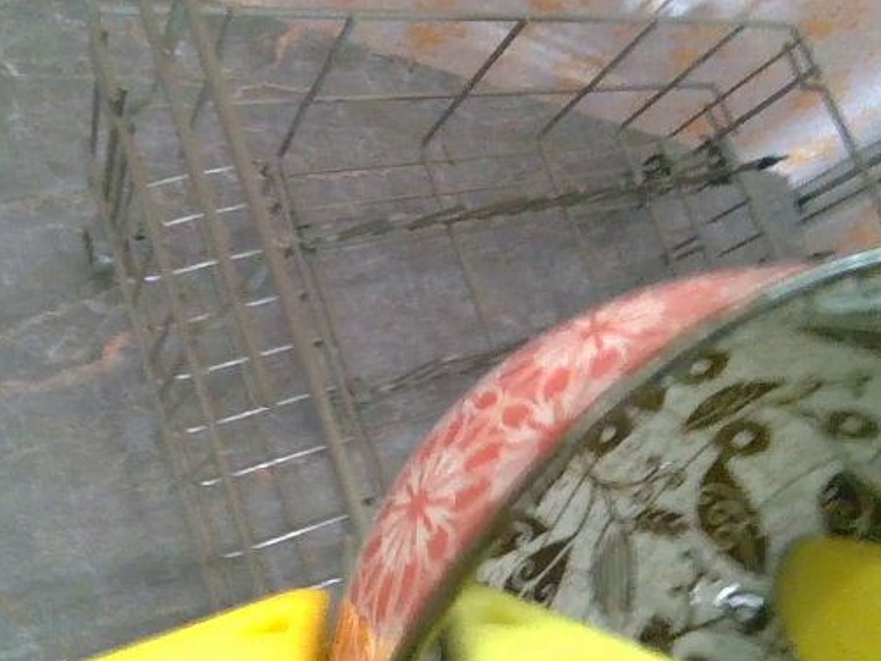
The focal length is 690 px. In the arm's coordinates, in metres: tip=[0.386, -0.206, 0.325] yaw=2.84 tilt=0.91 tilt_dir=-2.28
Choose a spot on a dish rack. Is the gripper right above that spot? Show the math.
Dish rack: pixel (329, 248)
Where the gripper would land: (118, 622)
Error right in the picture ≈ 0.110 m
Error up in the picture ≈ 0.241 m
Picture right, in the arm's axes = (cos(yaw), sin(yaw)) = (cos(2.84), sin(2.84)) = (-0.955, 0.297)
Picture up, in the arm's axes = (-sin(yaw), cos(yaw)) = (-0.297, -0.955)
Move = error right × picture right + error up × picture up = 0.110 × (-0.955, 0.297) + 0.241 × (-0.297, -0.955) = (-0.177, -0.197) m
Goal = tip + move = (0.386, -0.206) + (-0.177, -0.197) = (0.209, -0.403) m
Distance to move = √((-0.177)² + (-0.197)²) = 0.265 m
Lined up (within 0.02 m)? 0.265 ≥ 0.02, so no
